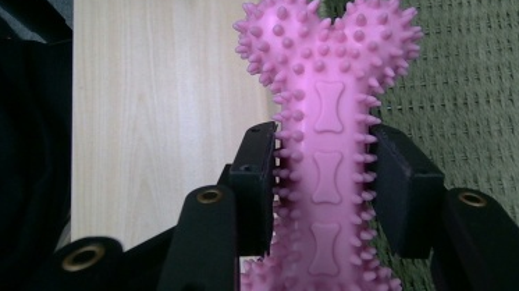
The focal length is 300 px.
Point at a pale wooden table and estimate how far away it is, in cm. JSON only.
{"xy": [164, 82], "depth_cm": 30.1}
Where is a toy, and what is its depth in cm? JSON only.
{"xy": [330, 138], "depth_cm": 7.6}
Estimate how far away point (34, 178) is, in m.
0.332
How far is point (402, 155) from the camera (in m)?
0.073
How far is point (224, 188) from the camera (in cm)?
6.7
